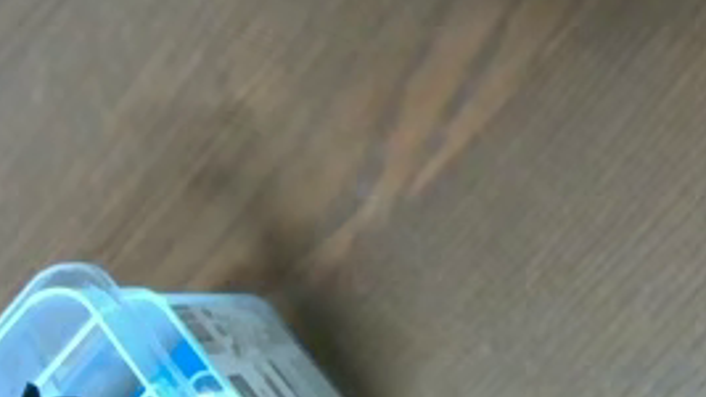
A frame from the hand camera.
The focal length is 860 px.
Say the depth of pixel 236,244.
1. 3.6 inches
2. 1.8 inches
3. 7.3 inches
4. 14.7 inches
4
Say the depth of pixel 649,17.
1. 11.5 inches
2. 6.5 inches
1
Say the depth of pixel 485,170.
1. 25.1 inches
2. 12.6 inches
2
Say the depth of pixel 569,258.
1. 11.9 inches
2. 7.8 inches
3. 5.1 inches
1
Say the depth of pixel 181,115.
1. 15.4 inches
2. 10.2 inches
1
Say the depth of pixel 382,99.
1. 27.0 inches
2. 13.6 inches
2
